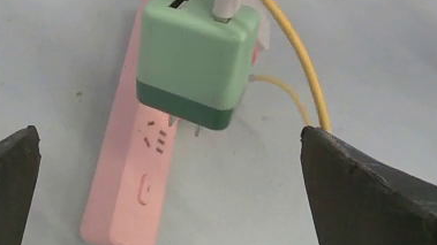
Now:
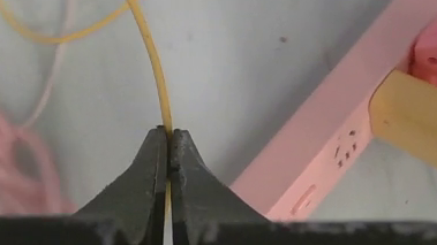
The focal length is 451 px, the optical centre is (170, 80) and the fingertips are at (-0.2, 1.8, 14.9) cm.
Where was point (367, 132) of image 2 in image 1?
[166, 118]
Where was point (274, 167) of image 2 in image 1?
[106, 178]
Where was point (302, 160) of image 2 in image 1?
[121, 160]
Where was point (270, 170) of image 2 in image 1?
[104, 182]
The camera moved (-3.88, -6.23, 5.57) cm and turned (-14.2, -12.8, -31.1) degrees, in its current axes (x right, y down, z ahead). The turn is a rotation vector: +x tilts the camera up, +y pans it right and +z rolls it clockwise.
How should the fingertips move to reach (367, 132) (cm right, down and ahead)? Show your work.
Match in image 1: (166, 118)
Lens distortion: small
Without the rotation = (166, 118) rotated by (14.2, 12.8, 31.1) degrees = (275, 30)
Parallax in y = 30 - 132 = -102 px
Pixels from centre = 30 - 80 = -50 px
Depth = (focal length * move down - pixels from centre * move ahead) / parallax = (451 * (-6.23) - (-50) * 5.57) / (-102) = (-2809.73 - (-278.5)) / (-102) = -2531.23 / (-102) = 24.8 cm
Right of the camera ≈ 10.9 cm
Down from the camera ≈ 3.0 cm
Offset = (right, down, depth) - fingertips = (10.9, 3.0, 24.8) - (-0.2, 1.8, 14.9) = (11.1, 1.2, 9.9) cm
Is that point where the fingertips would close? no
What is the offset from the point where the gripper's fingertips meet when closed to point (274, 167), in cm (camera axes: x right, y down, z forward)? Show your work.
Match in image 1: (106, 178)
Lens distortion: small
Without the rotation = (106, 178) rotated by (14.2, 12.8, 31.1) degrees = (192, 50)
Parallax in y = 50 - 167 = -117 px
Pixels from centre = 50 - 80 = -30 px
Depth = (focal length * move down - pixels from centre * move ahead) / parallax = (451 * (-6.23) - (-30) * 5.57) / (-117) = (-2809.73 - (-167.1)) / (-117) = -2642.63 / (-117) = 22.6 cm
Right of the camera = (x - centre x) * depth / focal length = (274 - 170) * 22.6 / 451 = 5.2 cm
Down from the camera = (y - centre y) * depth / focal length = (167 - 80) * 22.6 / 451 = 4.4 cm
Offset = (right, down, depth) - fingertips = (5.2, 4.4, 22.6) - (-0.2, 1.8, 14.9) = (5.4, 2.6, 7.7) cm
Is that point where the fingertips would close? no
